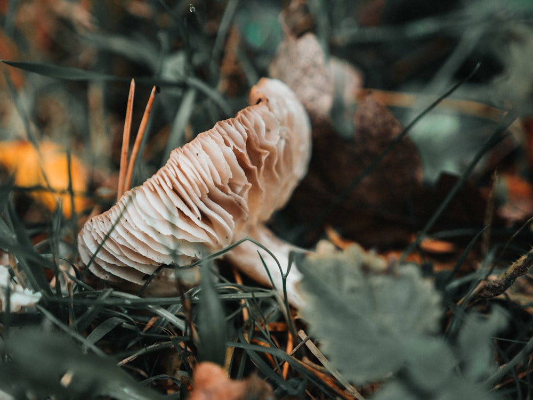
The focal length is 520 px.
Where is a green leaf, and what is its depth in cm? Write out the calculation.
Pixel: (365, 310)
Opposite edges: (298, 260), (410, 342)
Span in pixels = sqrt((410 - 298)**2 + (342 - 260)**2) = 139 px
True span ~ 2.2 cm
Depth = focal length * true span / span in pixels = 520 * 2.2 / 139 = 8.2 cm
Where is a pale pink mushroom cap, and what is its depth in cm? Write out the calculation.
Pixel: (206, 195)
Opposite edges: (96, 275), (307, 118)
Span in pixels = sqrt((307 - 96)**2 + (275 - 118)**2) = 263 px
True span ~ 5.5 cm
Depth = focal length * true span / span in pixels = 520 * 5.5 / 263 = 10.9 cm
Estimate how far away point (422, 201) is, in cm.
13.9
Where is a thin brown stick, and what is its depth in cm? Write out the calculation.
Pixel: (125, 141)
Opposite edges: (118, 198), (132, 79)
Span in pixels = sqrt((132 - 118)**2 + (198 - 79)**2) = 120 px
True span ~ 2.8 cm
Depth = focal length * true span / span in pixels = 520 * 2.8 / 120 = 12.1 cm
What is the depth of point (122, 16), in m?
0.190
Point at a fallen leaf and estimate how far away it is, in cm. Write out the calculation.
Pixel: (372, 193)
Opposite edges: (346, 237), (381, 104)
Span in pixels = sqrt((381 - 346)**2 + (237 - 104)**2) = 138 px
True span ~ 3.7 cm
Depth = focal length * true span / span in pixels = 520 * 3.7 / 138 = 13.9 cm
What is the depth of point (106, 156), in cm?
17.5
